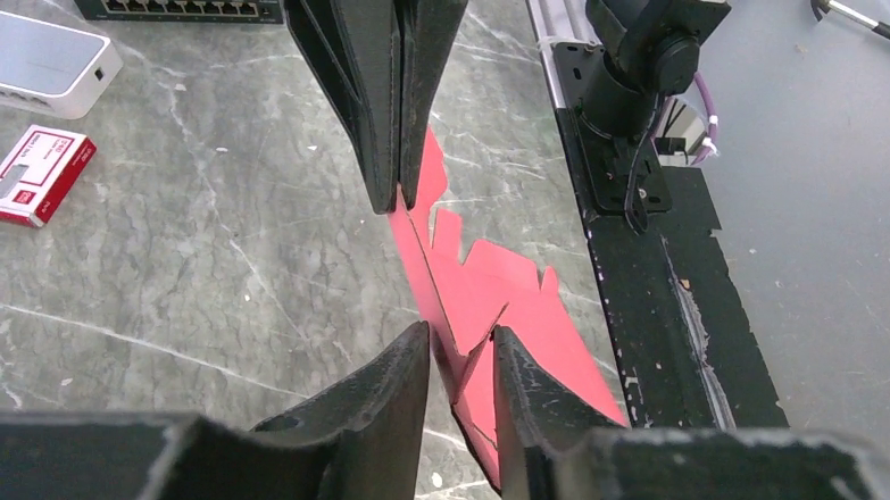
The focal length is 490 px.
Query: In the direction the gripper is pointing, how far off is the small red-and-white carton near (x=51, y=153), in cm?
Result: 19.2 centimeters
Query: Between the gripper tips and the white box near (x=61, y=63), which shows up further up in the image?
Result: The white box near (x=61, y=63)
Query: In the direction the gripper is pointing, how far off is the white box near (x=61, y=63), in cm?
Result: 26.7 centimeters
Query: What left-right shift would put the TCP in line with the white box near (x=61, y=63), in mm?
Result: 308 millimeters to the left
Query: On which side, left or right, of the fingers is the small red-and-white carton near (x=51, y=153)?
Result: Left
